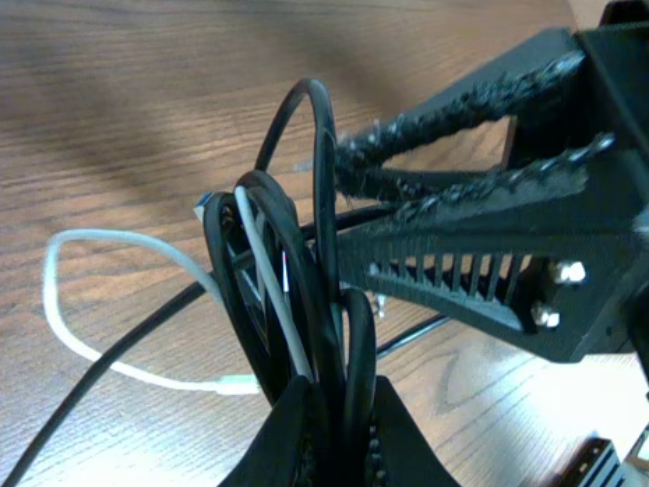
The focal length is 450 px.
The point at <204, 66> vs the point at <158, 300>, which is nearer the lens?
the point at <158, 300>
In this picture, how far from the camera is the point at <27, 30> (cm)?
around 31.0 cm
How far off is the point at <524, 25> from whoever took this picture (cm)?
around 65.0 cm
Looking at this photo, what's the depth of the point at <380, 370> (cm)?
around 41.6 cm
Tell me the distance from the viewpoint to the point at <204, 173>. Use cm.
around 35.9 cm
